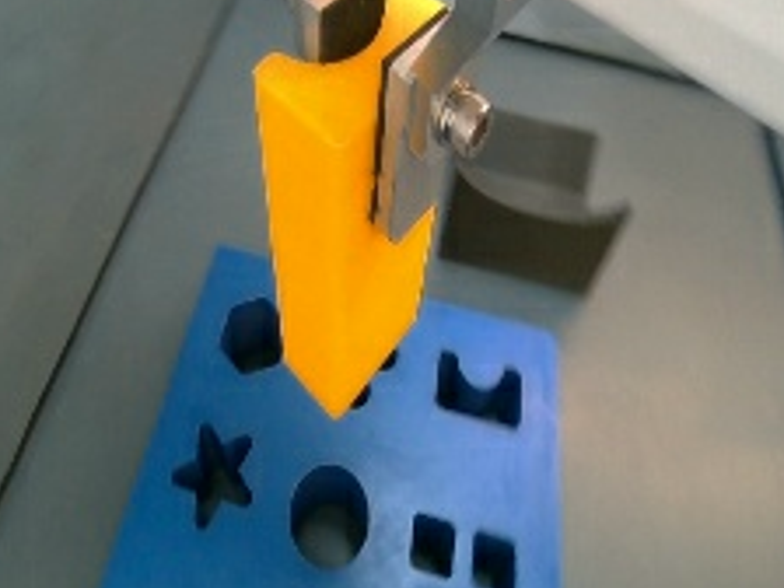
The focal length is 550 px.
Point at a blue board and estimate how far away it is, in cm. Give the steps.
Location: (404, 551)
Opposite edges: (134, 488), (558, 488)
Apparent size = 558 − 134 = 424 px
Physical size ≈ 23.2 cm
Distance = focal length × physical size ÷ apparent size = 550 × 23.2 ÷ 424 = 30.1 cm
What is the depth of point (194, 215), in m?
0.45
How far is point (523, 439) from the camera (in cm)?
31.5
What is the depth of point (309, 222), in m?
0.14
